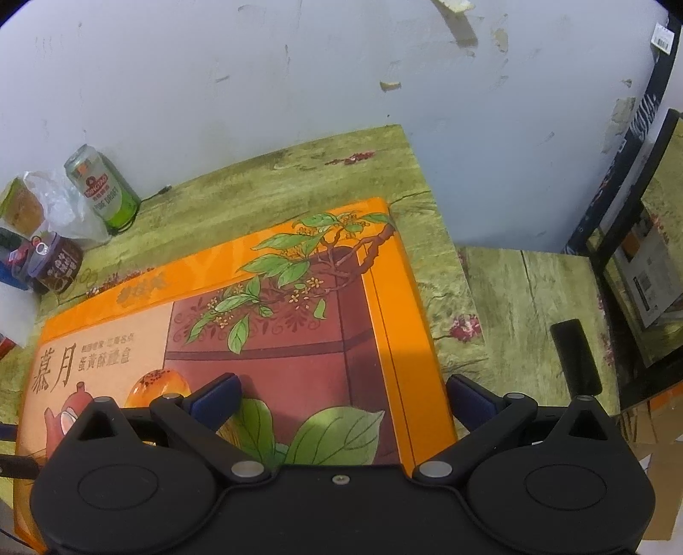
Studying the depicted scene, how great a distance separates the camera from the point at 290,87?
0.359 meters

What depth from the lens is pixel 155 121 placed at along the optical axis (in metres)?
0.359

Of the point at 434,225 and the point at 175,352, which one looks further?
the point at 434,225

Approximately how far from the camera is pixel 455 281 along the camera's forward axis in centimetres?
27.3

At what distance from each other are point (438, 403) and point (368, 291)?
60 mm

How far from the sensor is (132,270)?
1.259ft

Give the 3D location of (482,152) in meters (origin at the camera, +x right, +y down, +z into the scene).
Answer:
(0.235, -0.248, 0.463)

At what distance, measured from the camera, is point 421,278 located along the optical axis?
282 millimetres

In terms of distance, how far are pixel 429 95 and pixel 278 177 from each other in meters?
0.248

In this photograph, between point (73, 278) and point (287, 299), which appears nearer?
point (287, 299)

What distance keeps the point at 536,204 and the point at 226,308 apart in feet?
2.132

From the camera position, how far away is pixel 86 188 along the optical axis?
0.359 m

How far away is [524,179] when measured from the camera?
511 millimetres

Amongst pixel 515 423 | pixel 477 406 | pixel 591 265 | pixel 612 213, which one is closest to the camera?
pixel 515 423

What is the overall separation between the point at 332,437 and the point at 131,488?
3.34 inches

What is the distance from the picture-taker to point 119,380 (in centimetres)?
15.8

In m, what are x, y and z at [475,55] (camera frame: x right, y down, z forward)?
(0.181, -0.335, 0.316)

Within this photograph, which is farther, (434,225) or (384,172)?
(384,172)

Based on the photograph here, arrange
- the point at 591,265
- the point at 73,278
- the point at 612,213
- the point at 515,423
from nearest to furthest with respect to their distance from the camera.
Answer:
the point at 515,423 < the point at 73,278 < the point at 612,213 < the point at 591,265

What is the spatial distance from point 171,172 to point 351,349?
483 millimetres

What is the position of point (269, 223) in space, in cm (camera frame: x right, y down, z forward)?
(-8.6, -8.8, 36.0)

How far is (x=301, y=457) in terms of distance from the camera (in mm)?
116

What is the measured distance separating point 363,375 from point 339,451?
32mm
